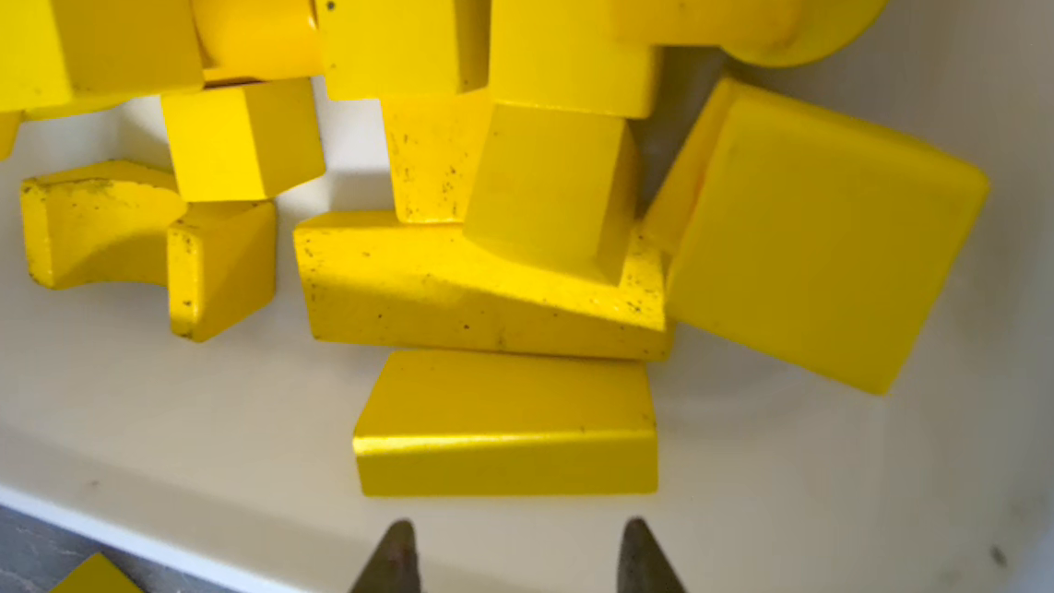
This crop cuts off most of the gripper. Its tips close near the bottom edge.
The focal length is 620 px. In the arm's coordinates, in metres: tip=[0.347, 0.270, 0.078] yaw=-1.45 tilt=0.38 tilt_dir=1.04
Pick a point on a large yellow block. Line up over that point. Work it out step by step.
Large yellow block: at (834, 214)
Going straight down, the gripper lands at: (556, 455)
Error right in the image ≈ 0.039 m
Error up in the image ≈ 0.054 m
Image right, in the arm's axes = (cos(yaw), sin(yaw)) = (cos(-1.45), sin(-1.45)) = (0.121, -0.993)
Image up, in the arm's axes = (-sin(yaw), cos(yaw)) = (0.993, 0.121)
Move = error right · image right + error up · image up = 0.039 · (0.121, -0.993) + 0.054 · (0.993, 0.121) = (0.058, -0.032) m
Goal = tip + move = (0.347, 0.270) + (0.058, -0.032) = (0.405, 0.238) m
Length of the move = √(0.058² + (-0.032)²) = 0.066 m
Lined up to begin with (within 0.02 m)? 0.066 ≥ 0.02, so no
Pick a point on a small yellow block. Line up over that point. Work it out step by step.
Small yellow block: at (472, 425)
Going straight down, the gripper lands at: (556, 455)
Error right in the image ≈ -0.017 m
Error up in the image ≈ 0.002 m
Image right, in the arm's axes = (cos(yaw), sin(yaw)) = (cos(-1.45), sin(-1.45)) = (0.121, -0.993)
Image up, in the arm's axes = (-sin(yaw), cos(yaw)) = (0.993, 0.121)
Move = error right · image right + error up · image up = -0.017 · (0.121, -0.993) + 0.002 · (0.993, 0.121) = (0.000, 0.017) m
Goal = tip + move = (0.347, 0.270) + (0.000, 0.017) = (0.347, 0.287) m
Length of the move = √(0.000² + 0.017²) = 0.017 m
Lined up to begin with (within 0.02 m)? 0.017 < 0.02, so yes
